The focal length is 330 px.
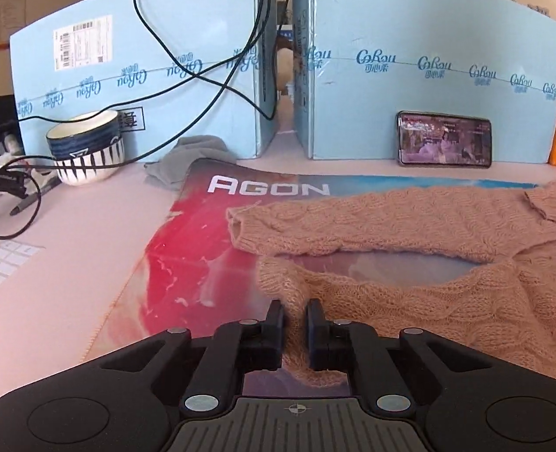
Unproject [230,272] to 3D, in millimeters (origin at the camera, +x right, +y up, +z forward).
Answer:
(-34, -32, 227)

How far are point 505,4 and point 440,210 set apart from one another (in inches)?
15.13

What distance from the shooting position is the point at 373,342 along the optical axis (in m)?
0.087

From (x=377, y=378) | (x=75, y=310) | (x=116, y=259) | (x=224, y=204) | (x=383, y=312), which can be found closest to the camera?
(x=377, y=378)

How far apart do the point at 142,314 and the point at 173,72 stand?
0.346m

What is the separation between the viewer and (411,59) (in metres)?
0.373

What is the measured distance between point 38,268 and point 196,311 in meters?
0.175

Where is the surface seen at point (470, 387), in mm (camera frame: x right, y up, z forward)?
(42, -36, 57)

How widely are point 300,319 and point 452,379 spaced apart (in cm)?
7.3

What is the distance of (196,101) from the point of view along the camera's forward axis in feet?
1.373

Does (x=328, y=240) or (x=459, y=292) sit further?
(x=328, y=240)

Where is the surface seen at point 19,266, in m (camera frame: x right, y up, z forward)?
(-0.249, -0.038, 0.239)

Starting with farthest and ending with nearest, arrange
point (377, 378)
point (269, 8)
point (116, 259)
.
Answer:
point (269, 8)
point (116, 259)
point (377, 378)

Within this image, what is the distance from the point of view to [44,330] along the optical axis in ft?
0.577

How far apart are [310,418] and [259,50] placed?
0.430 meters

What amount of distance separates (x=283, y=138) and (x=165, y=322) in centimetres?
41.8

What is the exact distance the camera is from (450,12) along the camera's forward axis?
0.337m

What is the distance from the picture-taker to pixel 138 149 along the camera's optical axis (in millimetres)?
468

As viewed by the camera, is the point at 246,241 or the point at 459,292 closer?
the point at 459,292

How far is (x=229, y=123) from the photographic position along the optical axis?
430 millimetres

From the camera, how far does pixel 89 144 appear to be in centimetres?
36.9

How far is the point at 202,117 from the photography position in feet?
1.408

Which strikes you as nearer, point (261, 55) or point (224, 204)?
point (224, 204)
